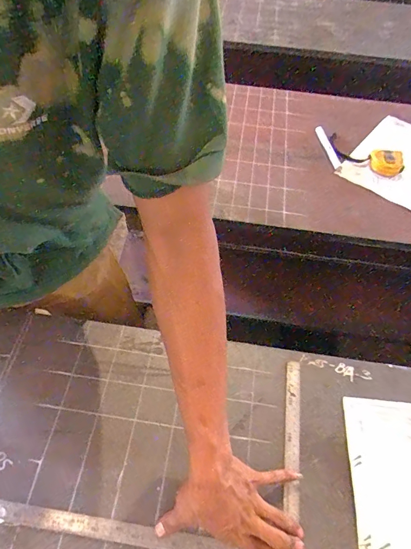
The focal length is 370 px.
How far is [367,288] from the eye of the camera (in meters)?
0.608

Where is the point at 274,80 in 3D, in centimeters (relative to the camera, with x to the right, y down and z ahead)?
(21.6, -60.0, 114.3)

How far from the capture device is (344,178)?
0.777 metres

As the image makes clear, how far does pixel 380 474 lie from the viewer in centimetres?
48.5

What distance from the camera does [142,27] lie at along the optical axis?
210 millimetres

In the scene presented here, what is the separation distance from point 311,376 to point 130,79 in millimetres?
477

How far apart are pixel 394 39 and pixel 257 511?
3.557ft

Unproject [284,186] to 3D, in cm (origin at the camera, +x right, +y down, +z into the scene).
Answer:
(15.9, -17.7, 74.3)

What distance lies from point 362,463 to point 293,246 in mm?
362

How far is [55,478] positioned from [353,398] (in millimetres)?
422

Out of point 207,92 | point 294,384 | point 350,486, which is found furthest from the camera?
point 294,384

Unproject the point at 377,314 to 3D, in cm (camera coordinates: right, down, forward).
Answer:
(28.2, 6.6, 60.5)

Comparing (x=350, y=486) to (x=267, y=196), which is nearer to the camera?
(x=350, y=486)

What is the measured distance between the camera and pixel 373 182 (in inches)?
30.42

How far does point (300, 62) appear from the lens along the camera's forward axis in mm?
1100

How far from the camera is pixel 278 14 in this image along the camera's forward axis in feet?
3.809

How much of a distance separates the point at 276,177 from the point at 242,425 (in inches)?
19.10

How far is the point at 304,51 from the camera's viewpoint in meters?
1.089

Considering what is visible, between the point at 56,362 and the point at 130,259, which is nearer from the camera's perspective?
the point at 56,362

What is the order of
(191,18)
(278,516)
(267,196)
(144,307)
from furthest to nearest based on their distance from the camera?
1. (267,196)
2. (144,307)
3. (278,516)
4. (191,18)

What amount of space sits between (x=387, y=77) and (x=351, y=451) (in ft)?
2.808

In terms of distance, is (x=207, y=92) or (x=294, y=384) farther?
(x=294, y=384)

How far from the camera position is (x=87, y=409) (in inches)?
20.58
